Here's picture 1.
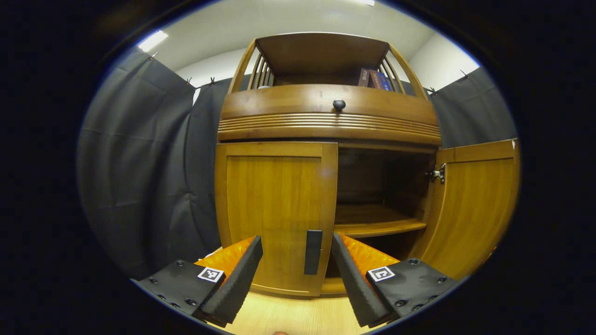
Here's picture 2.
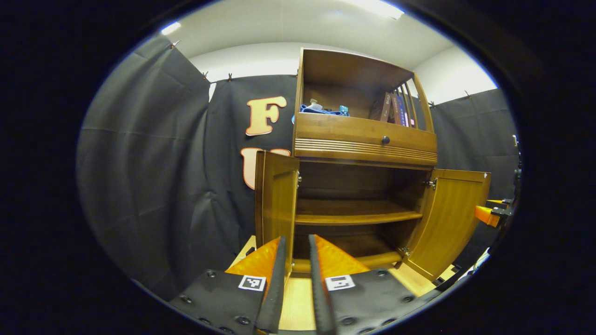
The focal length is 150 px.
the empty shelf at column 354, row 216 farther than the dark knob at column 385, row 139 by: 9.7 cm
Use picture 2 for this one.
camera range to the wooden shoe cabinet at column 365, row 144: 40.7 cm
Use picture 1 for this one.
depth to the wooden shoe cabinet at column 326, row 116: 28.4 cm
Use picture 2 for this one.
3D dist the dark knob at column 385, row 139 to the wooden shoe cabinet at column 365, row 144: 6.8 cm
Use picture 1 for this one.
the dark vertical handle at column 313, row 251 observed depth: 28.3 cm
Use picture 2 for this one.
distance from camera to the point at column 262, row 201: 15.7 cm
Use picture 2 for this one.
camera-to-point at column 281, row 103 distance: 92.1 cm
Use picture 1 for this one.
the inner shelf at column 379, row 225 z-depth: 31.4 cm
